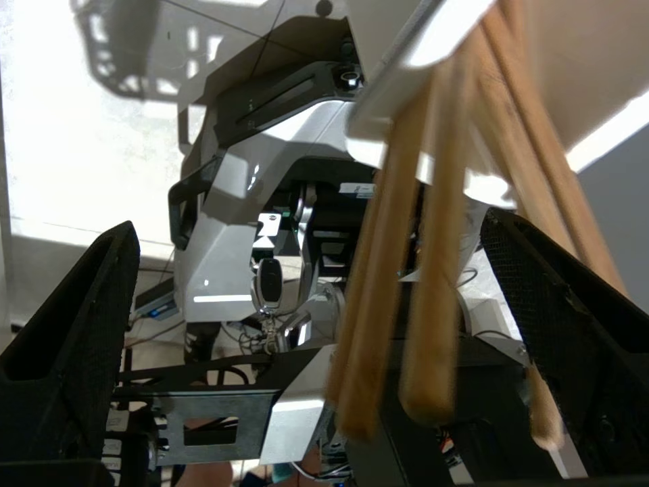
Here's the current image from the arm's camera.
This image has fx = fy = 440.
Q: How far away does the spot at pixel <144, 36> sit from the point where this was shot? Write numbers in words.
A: sixty-four centimetres
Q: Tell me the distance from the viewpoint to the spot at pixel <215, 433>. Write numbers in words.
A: forty-four centimetres
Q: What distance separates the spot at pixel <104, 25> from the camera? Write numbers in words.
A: sixty-two centimetres
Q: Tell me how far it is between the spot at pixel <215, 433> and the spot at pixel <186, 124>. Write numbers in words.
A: fifty-five centimetres
